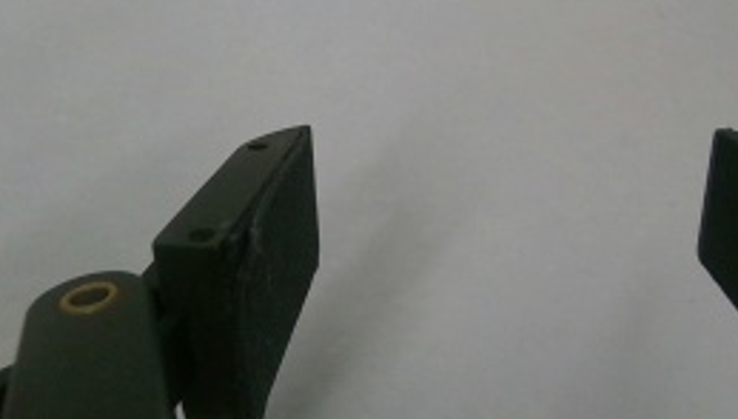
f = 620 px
Which one is less deep in the scene, the spot at (x=622, y=35) or the spot at (x=371, y=198)? Answer in a sentence. The spot at (x=371, y=198) is in front.
the depth at the spot at (x=619, y=12)? Tell me briefly. 21.0 centimetres, roughly.
Between the spot at (x=297, y=41) and the spot at (x=98, y=340), which is nearer the lens? Answer in a sentence. I'd say the spot at (x=98, y=340).
Depth estimate for the spot at (x=651, y=175), please. Tell me briefly. Estimated at 18.4 centimetres.
Give me the range from the camera to the spot at (x=668, y=129). Tell me briefly. 19.3 centimetres or so.
In three-dimensional space, how far apart are the spot at (x=622, y=35) and the spot at (x=98, y=340)? Answer in a sentence. It comes to 19.6 centimetres.
